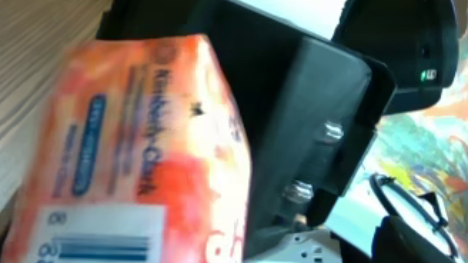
What about the orange packet, within 6 cm of the jaw tips? Answer: yes
